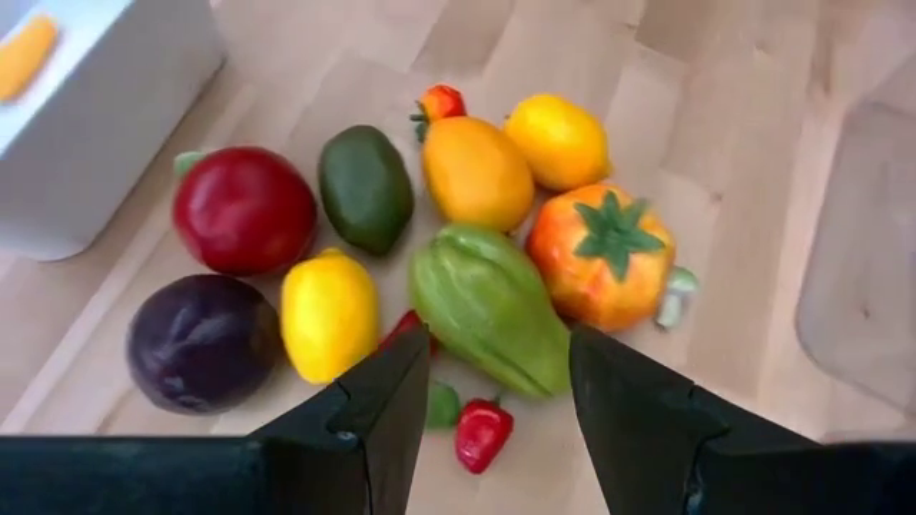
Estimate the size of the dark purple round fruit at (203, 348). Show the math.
True size: about 6.6 cm
Edge pixels: (203, 275), (203, 414)
Size in pixels = 414 - 275 = 139 px
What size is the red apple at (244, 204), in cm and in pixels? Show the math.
True size: about 6.6 cm
Edge pixels: (244, 146), (244, 275)
Size in pixels = 275 - 146 = 129 px
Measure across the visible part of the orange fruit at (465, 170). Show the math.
True size: about 6.5 cm
Edge pixels: (422, 162), (535, 183)
Size in pixels = sqrt((535 - 422)^2 + (183 - 162)^2) = 115 px
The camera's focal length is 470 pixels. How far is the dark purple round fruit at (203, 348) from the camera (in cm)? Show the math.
Depth = focal length * true size / size in pixels = 470 * 6.6 / 139 = 22.3 cm
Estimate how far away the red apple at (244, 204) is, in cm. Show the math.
Depth = focal length * true size / size in pixels = 470 * 6.6 / 129 = 24.0 cm
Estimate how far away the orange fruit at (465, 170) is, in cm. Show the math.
Depth = focal length * true size / size in pixels = 470 * 6.5 / 115 = 26.6 cm
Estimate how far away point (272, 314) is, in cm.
23.6
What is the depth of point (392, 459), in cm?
7.2
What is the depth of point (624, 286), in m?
0.23
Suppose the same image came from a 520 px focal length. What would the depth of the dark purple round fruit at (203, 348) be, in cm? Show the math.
Depth = focal length * true size / size in pixels = 520 * 6.6 / 139 = 24.7 cm
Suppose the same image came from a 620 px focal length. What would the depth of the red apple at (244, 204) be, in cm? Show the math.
Depth = focal length * true size / size in pixels = 620 * 6.6 / 129 = 31.7 cm
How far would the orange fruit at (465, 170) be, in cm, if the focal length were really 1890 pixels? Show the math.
Depth = focal length * true size / size in pixels = 1890 * 6.5 / 115 = 106.8 cm
